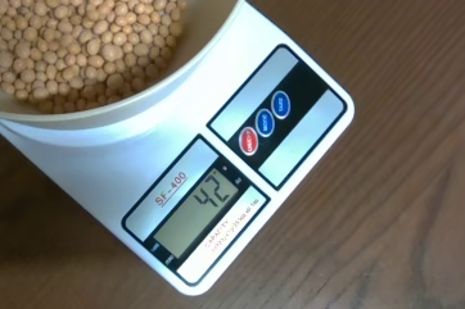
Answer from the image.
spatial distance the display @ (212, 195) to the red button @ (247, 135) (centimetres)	4
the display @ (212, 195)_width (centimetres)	2
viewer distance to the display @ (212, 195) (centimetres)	24
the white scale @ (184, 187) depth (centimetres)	24
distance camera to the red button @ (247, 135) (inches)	10
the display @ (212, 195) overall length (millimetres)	52
